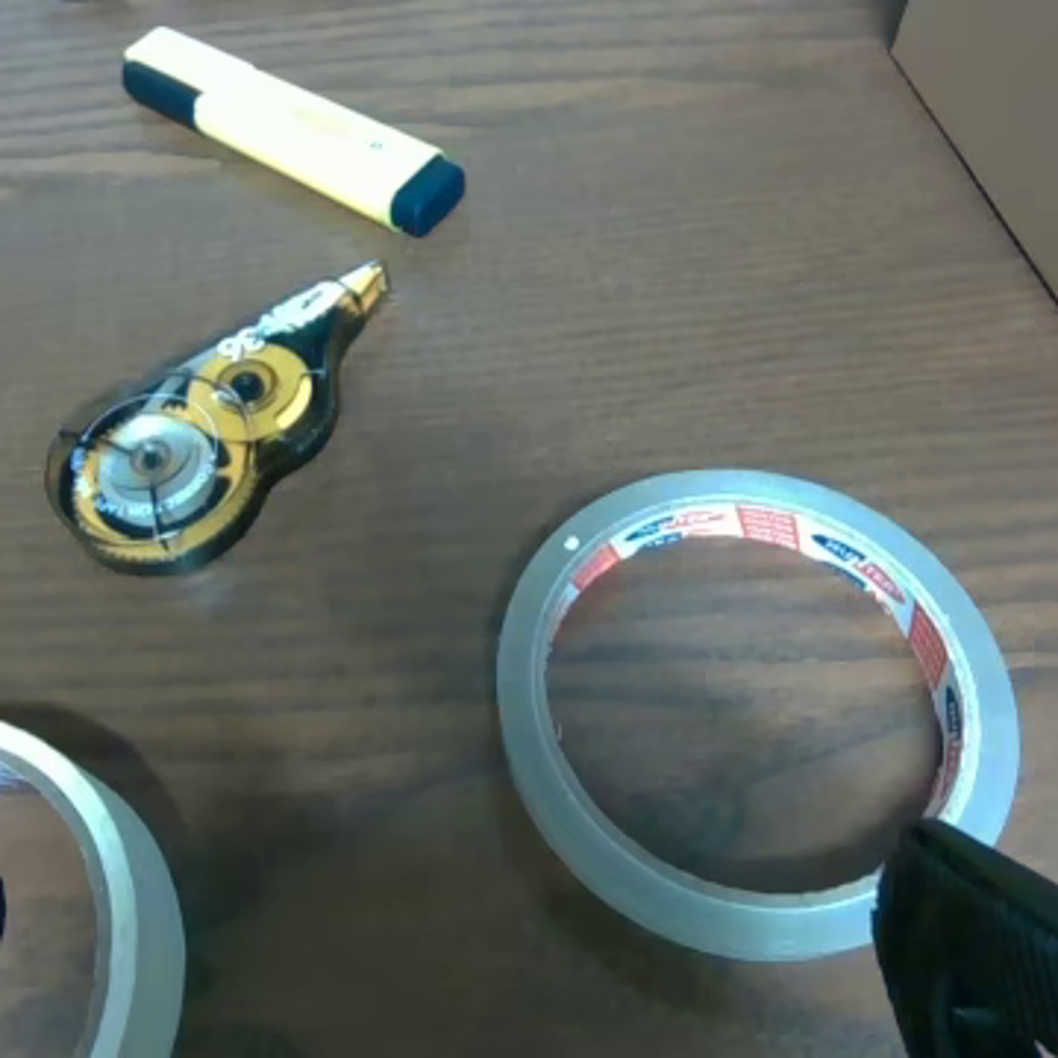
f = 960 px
Cutting a strip off one side of this photo to lose the yellow-black correction tape dispenser but keep the tape roll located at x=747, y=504, which side should I cut, right or left? Format: JSON
=> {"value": "left"}
Sweeping your gaze from the left side of the picture, which of the yellow-black correction tape dispenser or the tape roll would you notice later? Format: JSON
=> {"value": "the tape roll"}
